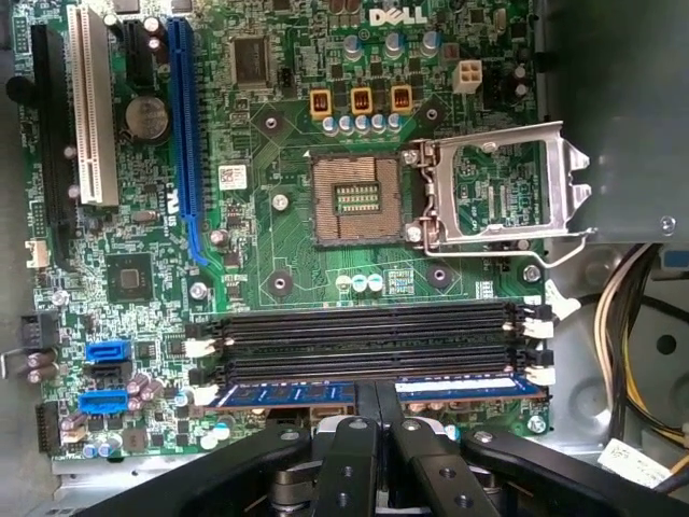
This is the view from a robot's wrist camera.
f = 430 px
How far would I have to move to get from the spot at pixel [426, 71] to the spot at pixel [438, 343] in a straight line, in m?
0.127
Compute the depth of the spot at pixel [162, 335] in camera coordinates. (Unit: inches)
8.0
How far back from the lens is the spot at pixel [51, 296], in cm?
20.3
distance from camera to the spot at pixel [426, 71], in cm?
19.7
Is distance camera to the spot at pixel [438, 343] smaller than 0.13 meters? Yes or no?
No
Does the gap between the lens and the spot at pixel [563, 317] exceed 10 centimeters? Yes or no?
Yes
